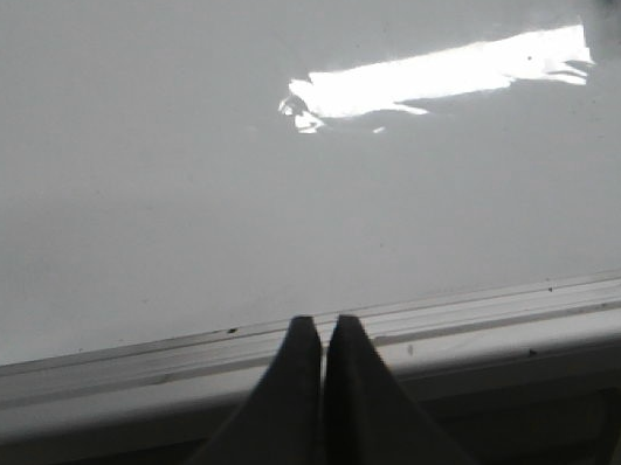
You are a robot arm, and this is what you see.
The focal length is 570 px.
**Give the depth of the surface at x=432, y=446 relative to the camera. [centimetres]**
7.3 centimetres

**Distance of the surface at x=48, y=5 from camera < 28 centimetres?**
Yes

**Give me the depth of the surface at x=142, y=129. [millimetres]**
179 millimetres

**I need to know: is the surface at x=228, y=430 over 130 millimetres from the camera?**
No

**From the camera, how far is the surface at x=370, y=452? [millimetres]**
71 millimetres

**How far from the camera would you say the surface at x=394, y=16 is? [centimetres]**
19.6 centimetres

